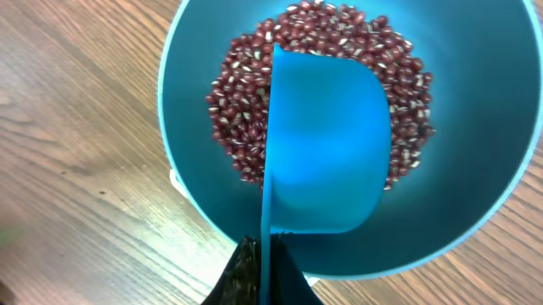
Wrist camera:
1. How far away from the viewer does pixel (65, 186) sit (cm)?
That's 28.0 cm.
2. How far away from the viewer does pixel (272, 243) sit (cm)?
That's 8.4 cm.
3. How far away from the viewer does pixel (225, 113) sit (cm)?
That's 16.8 cm.
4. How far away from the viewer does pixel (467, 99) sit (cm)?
That's 14.3 cm.
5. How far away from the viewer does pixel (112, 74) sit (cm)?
That's 25.6 cm.
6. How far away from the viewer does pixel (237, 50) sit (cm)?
That's 16.9 cm.
